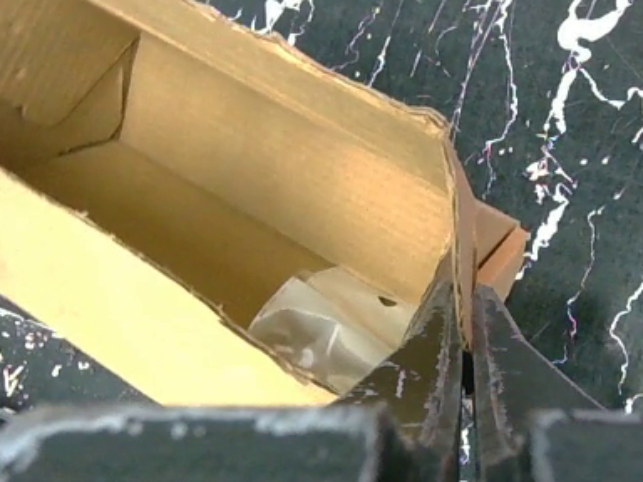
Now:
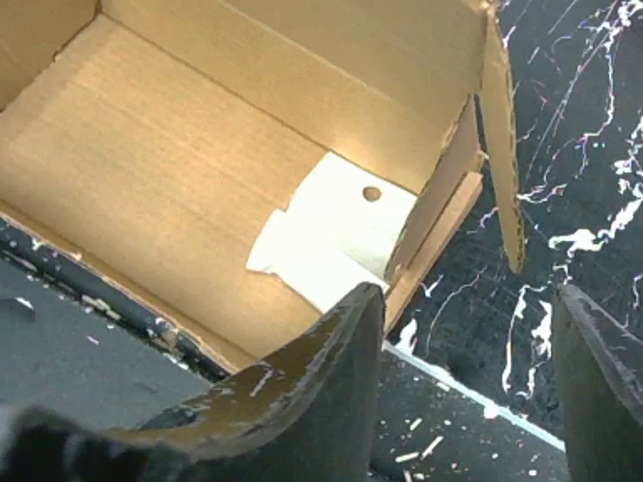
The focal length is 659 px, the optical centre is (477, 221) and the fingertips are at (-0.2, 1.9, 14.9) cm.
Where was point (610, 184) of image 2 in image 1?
[525, 196]
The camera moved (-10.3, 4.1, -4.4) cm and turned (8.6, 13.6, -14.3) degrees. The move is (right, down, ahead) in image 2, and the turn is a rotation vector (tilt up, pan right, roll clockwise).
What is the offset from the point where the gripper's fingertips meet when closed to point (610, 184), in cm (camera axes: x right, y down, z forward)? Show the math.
In image 1: (525, 196)
Lens distortion: small
Corrected for the turn = (525, 196) rotated by (-8.6, -13.6, 14.3) degrees = (361, 288)
Parallax in x = 361 - 610 = -249 px
Pixels from centre = 361 - 477 = -116 px
Depth = (focal length · move right - pixels from centre · move ahead) / parallax = (659 · (-10.3) - (-116) · (-4.4)) / (-249) = (-6787.7 - 510.4) / (-249) = -7298.1 / (-249) = 29.3 cm
Right of the camera = (x - centre x) · depth / focal length = (610 - 477) · 29.3 / 659 = 5.9 cm
Down from the camera = (y - centre y) · depth / focal length = (184 - 221) · 29.3 / 659 = -1.6 cm
Offset = (right, down, depth) - fingertips = (5.9, -1.6, 29.3) - (-0.2, 1.9, 14.9) = (6.1, -3.5, 14.4) cm
Between the fingers? no
